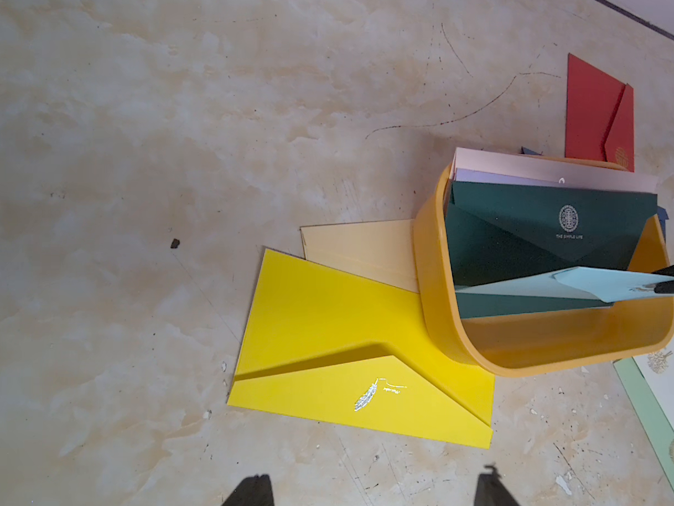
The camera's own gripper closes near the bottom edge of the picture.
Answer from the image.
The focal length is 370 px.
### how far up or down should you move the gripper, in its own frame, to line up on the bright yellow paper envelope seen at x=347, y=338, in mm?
down: 82 mm

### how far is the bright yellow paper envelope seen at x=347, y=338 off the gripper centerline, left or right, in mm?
left: 14 mm

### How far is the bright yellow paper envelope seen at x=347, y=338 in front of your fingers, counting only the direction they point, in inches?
roughly 7.4 in

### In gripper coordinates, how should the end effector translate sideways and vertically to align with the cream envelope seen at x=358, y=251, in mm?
left: 5 mm and down: 29 mm

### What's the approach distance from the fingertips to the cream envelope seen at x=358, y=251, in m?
roughly 0.236 m

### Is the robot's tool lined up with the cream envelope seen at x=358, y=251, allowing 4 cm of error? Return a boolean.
true

